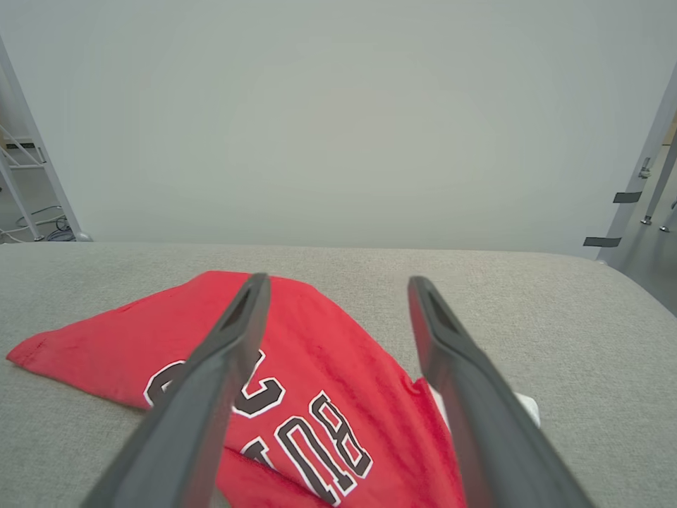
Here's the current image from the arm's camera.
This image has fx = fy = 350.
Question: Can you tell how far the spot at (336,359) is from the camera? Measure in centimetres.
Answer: 30.3 centimetres

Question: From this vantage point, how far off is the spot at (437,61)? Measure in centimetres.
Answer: 55.9 centimetres

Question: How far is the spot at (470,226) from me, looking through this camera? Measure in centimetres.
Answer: 70.8 centimetres

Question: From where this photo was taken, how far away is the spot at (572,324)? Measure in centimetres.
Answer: 37.3 centimetres

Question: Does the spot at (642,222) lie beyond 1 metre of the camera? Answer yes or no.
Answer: yes

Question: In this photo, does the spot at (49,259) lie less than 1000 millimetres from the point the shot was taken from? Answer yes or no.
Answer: yes

